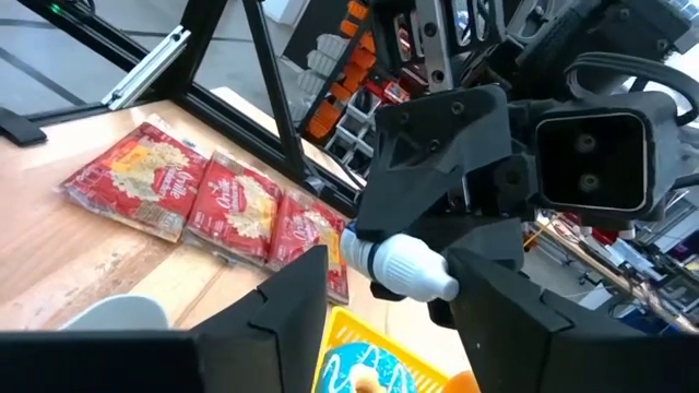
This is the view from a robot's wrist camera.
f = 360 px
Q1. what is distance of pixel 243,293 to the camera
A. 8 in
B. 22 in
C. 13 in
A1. C

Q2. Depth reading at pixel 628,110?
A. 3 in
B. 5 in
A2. B

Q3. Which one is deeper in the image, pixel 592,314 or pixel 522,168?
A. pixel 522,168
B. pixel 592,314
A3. A

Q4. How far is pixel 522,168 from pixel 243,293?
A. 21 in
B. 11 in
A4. B

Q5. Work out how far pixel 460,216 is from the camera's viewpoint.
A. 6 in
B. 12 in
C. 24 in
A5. A

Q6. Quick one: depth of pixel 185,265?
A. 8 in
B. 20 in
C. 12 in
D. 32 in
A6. C

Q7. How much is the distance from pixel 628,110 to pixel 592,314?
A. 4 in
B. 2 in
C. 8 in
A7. A

